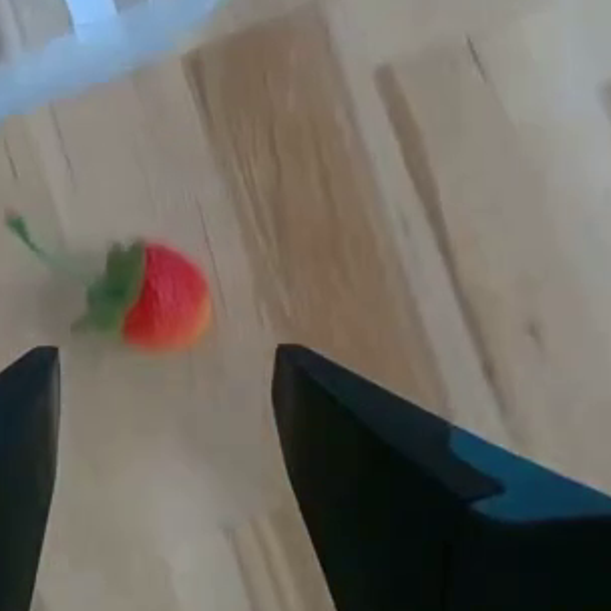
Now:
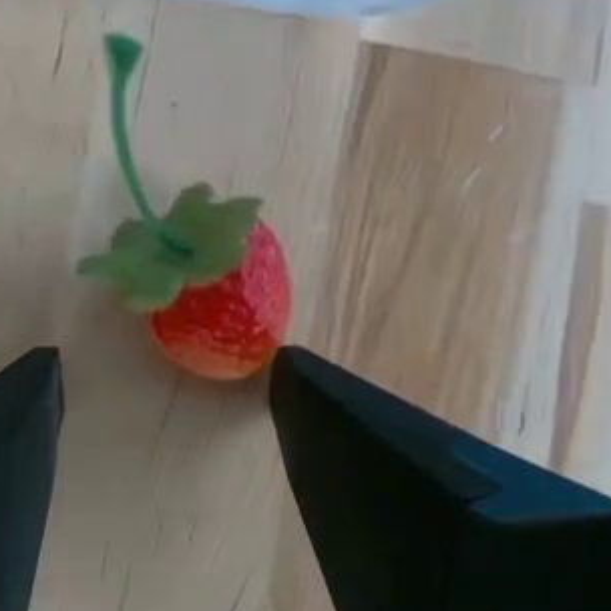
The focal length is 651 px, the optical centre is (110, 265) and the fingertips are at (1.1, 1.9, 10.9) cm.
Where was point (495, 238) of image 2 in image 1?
[327, 122]
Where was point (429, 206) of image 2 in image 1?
[273, 126]
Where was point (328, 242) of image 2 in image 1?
[224, 184]
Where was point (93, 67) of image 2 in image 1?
[35, 163]
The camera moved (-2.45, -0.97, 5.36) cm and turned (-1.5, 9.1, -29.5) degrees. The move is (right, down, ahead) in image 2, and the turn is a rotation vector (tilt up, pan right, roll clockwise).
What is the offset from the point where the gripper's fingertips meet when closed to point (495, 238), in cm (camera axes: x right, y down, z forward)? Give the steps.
Same point in image 1: (327, 122)
Lens distortion: small
With the camera's turn undone = (327, 122) rotated by (1.5, -9.1, 29.5) degrees = (266, 207)
Shift in x = 266 - 495 = -229 px
Pixels from centre = 266 - 110 = 156 px
Depth = (focal length * move right - pixels from centre * move ahead) / shift = (651 * (-2.45) - 156 * 5.36) / (-229) = (-1594.95 - 836.16) / (-229) = -2431.11 / (-229) = 10.6 cm
Right of the camera = (x - centre x) * depth / focal length = (495 - 110) * 10.6 / 651 = 6.3 cm
Down from the camera = (y - centre y) * depth / focal length = (238 - 265) * 10.6 / 651 = -0.4 cm
Offset = (right, down, depth) - fingertips = (6.3, -0.4, 10.6) - (1.1, 1.9, 10.9) = (5.2, -2.3, -0.3) cm
Between the fingers? no
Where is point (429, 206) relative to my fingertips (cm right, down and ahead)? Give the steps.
Same point in image 1: (273, 126)
Lens distortion: small
With the camera's turn undone = (273, 126) rotated by (1.5, -9.1, 29.5) degrees = (221, 184)
Shift in x = 221 - 429 = -208 px
Pixels from centre = 221 - 110 = 111 px
Depth = (focal length * move right - pixels from centre * move ahead) / shift = (651 * (-2.45) - 111 * 5.36) / (-208) = (-1594.95 - 594.96) / (-208) = -2189.91 / (-208) = 10.5 cm
Right of the camera = (x - centre x) * depth / focal length = (429 - 110) * 10.5 / 651 = 5.1 cm
Down from the camera = (y - centre y) * depth / focal length = (206 - 265) * 10.5 / 651 = -1.0 cm
Offset = (right, down, depth) - fingertips = (5.1, -1.0, 10.5) - (1.1, 1.9, 10.9) = (4.0, -2.9, -0.4) cm
Between the fingers? no
